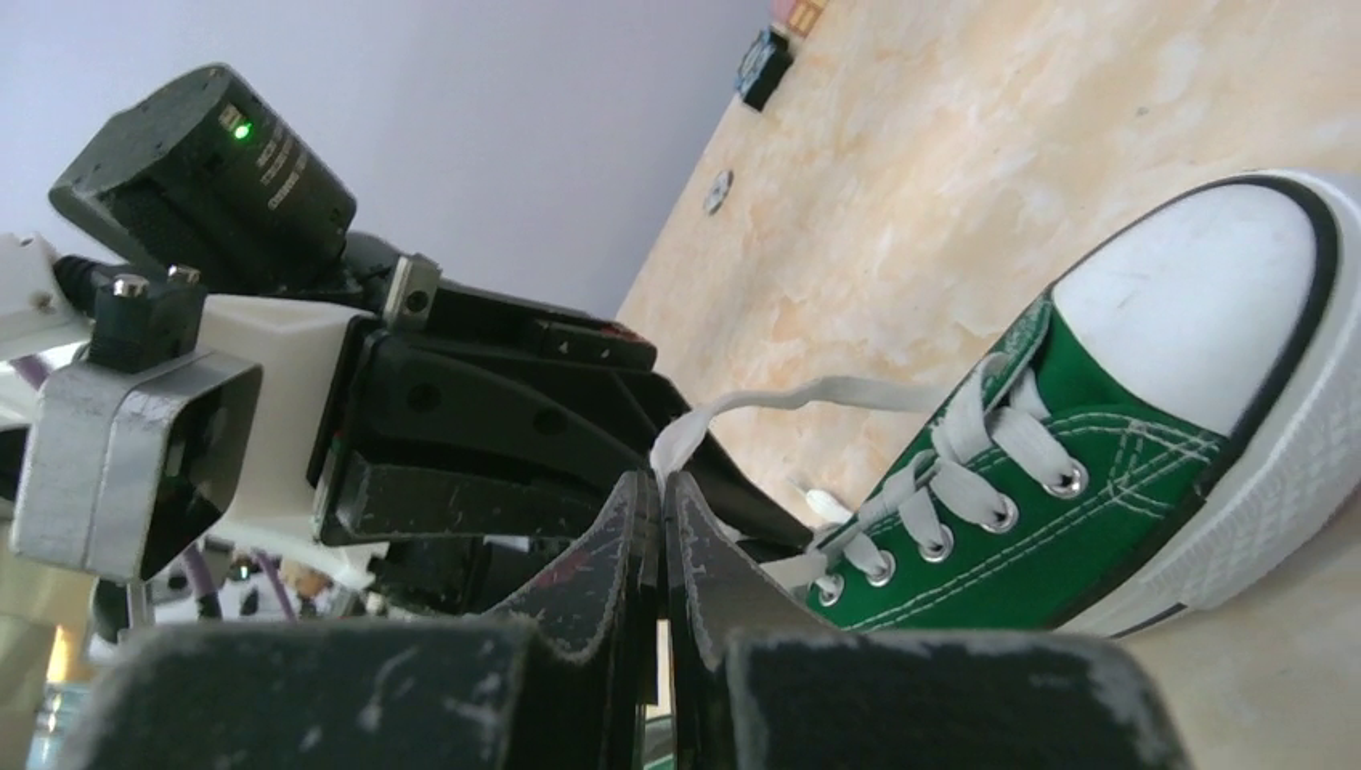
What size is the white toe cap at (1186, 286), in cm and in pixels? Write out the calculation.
Physical size ≈ 5.2 cm
Opposite edges: (1127, 388), (1246, 185)
Size in pixels = sqrt((1246 - 1127)^2 + (388 - 185)^2) = 235 px
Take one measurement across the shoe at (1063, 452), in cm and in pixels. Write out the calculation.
Physical size ≈ 8.4 cm
Opposite edges: (1009, 329), (1141, 628)
Size in pixels = sqrt((1141 - 1009)^2 + (628 - 329)^2) = 327 px
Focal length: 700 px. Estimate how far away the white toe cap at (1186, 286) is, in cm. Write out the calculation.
Depth = focal length * physical size / size in pixels = 700 * 5.2 / 235 = 15.5 cm
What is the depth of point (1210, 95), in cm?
21.1
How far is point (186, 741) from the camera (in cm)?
3.0
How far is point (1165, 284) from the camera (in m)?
0.157
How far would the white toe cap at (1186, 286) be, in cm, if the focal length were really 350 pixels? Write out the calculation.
Depth = focal length * physical size / size in pixels = 350 * 5.2 / 235 = 7.7 cm
